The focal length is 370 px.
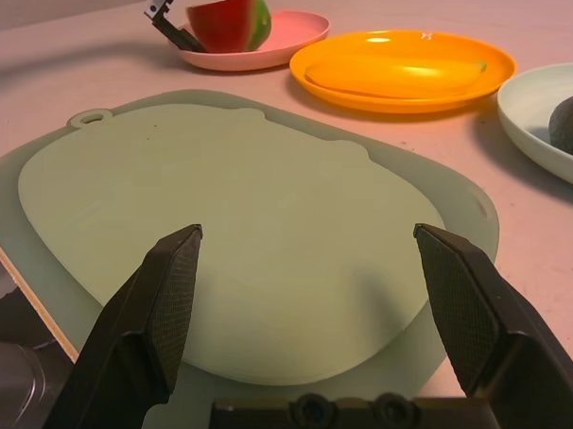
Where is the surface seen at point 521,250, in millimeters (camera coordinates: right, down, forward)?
(125, 19, 199)

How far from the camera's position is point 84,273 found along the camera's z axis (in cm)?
19.7

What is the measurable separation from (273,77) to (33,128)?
23.2 centimetres

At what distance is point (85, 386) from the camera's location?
66 mm

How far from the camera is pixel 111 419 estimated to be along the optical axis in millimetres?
69

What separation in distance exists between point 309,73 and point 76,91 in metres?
0.24

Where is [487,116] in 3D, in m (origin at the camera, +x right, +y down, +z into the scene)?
(0.165, -0.081, 0.308)

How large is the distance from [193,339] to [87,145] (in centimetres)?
20.2

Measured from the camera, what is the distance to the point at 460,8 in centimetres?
55.4

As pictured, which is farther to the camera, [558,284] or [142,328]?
[558,284]

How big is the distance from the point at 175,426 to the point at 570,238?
219mm

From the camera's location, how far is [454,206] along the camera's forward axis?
22.5cm

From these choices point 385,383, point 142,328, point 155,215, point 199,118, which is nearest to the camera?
point 142,328

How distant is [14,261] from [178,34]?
0.31 meters

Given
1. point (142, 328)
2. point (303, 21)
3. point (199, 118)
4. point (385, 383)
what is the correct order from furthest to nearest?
point (303, 21), point (199, 118), point (385, 383), point (142, 328)

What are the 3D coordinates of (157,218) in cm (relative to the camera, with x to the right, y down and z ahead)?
(-7.9, 0.3, 22.7)

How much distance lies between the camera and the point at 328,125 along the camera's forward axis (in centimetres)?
30.2

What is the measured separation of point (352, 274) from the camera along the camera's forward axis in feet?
0.62

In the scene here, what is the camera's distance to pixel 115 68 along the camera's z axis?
433mm

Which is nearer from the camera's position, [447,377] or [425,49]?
[447,377]

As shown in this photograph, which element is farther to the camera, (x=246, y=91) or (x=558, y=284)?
(x=246, y=91)

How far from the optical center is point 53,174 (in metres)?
0.26
